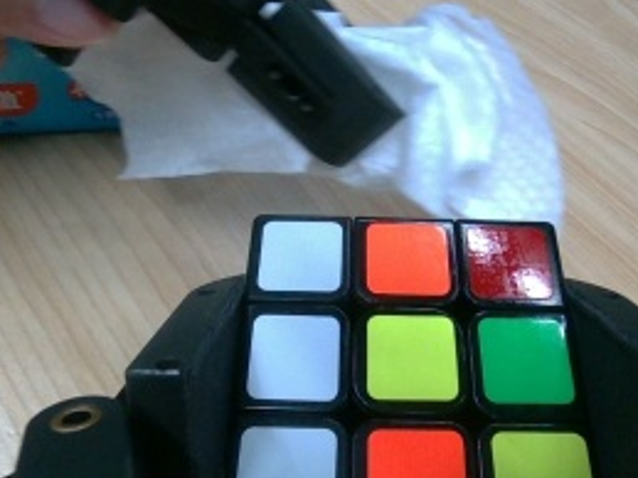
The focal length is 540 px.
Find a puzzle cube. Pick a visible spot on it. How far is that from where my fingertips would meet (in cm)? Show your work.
Where the fingertips would meet: at (388, 334), depth: about 11.2 cm
Puzzle cube: at (415, 375), depth: about 8.6 cm
Forward = object depth - fingertip depth = 8.6 - 11.2 = -2.6 cm
Right of the fingertips: about 0.2 cm
Down from the fingertips: about 0.5 cm
Straight-line distance = sqrt(forward^2 + right^2 + down^2) = sqrt((-2.6)^2 + 0.2^2 + 0.5^2) = 2.7 cm
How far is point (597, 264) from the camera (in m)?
0.218
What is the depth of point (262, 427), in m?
0.083
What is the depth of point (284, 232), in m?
0.098
